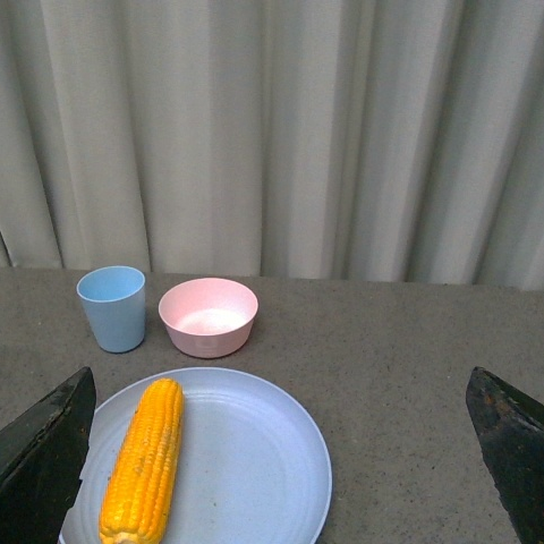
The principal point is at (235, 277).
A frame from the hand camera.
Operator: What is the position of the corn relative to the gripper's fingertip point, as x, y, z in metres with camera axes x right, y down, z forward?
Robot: [-0.078, 0.138, 0.223]
